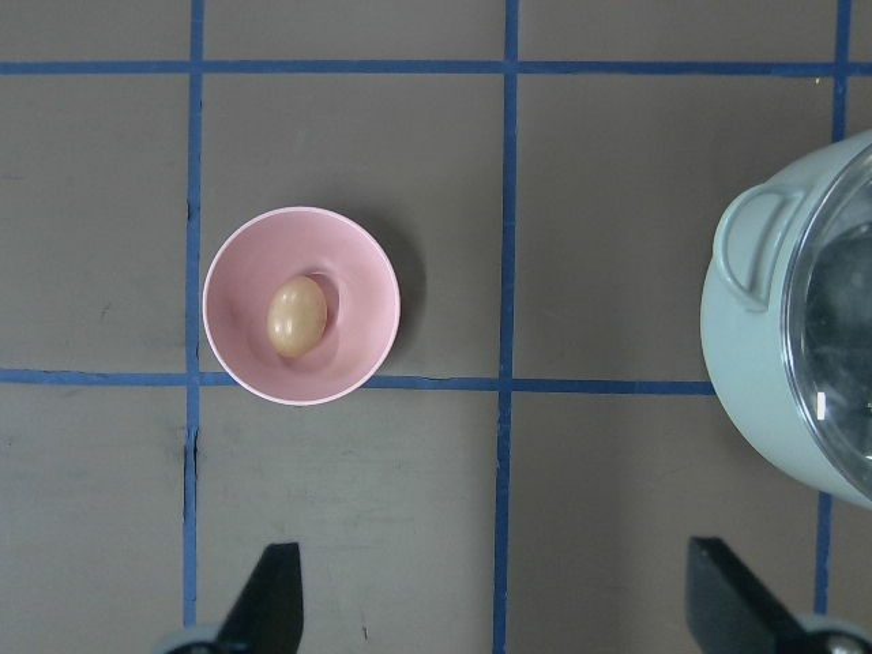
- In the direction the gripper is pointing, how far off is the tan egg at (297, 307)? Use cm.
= 29.2
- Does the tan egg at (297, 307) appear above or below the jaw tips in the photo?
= Above.
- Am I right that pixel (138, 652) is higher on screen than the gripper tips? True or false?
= False.
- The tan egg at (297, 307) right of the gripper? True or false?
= False.
